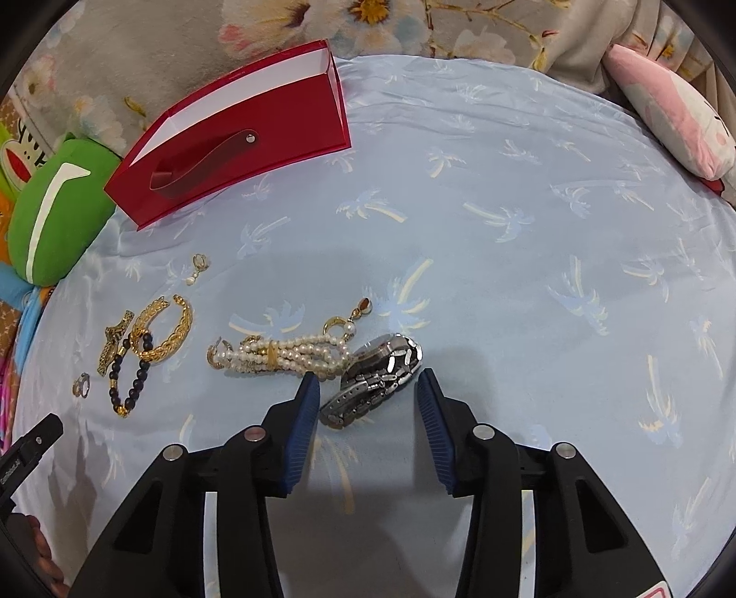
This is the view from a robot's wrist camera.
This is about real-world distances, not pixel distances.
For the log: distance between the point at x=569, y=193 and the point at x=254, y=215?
27.8 cm.
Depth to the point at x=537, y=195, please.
18.8 cm.
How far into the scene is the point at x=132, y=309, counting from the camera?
20.0 cm.
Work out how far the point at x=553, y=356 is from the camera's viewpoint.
12.0 cm.
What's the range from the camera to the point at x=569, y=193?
18.5 cm.
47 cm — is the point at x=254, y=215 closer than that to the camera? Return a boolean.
True
